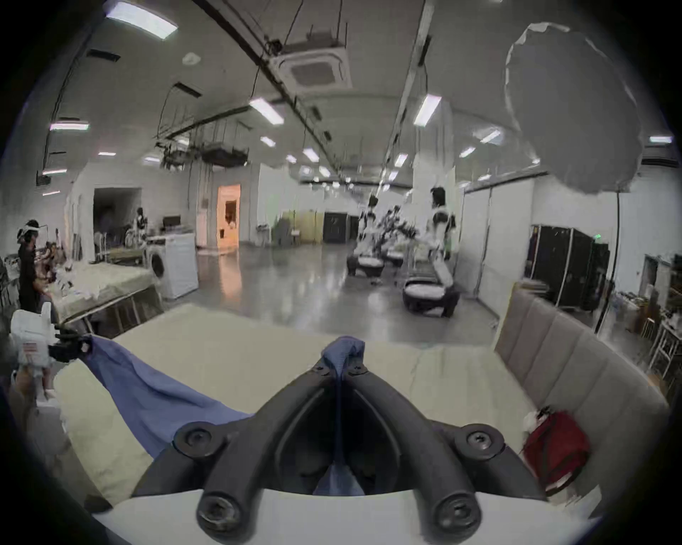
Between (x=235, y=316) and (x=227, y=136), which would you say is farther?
(x=227, y=136)

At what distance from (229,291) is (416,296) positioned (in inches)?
103.07

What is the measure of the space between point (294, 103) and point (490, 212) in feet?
14.391

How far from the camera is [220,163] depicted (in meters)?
5.650

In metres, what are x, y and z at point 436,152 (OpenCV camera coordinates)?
(2.751, -3.457, 4.714)

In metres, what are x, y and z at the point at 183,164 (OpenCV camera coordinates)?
(-6.007, -4.154, 5.392)

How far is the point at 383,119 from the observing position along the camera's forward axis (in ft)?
19.028

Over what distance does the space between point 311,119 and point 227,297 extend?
723.8 cm

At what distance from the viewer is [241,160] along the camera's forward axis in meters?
5.874

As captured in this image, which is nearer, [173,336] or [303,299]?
[173,336]

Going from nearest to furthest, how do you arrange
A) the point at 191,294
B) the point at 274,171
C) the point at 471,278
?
the point at 191,294 → the point at 471,278 → the point at 274,171

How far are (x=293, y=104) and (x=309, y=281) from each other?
386.3 cm

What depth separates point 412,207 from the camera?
5.328 meters

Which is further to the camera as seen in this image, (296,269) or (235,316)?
(296,269)

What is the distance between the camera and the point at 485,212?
8.557 ft

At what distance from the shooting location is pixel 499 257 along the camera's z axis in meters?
2.233

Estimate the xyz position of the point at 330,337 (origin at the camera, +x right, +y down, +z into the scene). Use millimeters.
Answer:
(-52, 331, 992)

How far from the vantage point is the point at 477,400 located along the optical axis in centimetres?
53.4

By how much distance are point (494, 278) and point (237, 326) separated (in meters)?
3.061

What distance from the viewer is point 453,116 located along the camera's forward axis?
15.255 feet

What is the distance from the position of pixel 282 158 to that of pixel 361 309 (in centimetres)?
723.7

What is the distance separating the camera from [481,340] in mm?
1702

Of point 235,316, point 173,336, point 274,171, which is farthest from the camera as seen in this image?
point 274,171
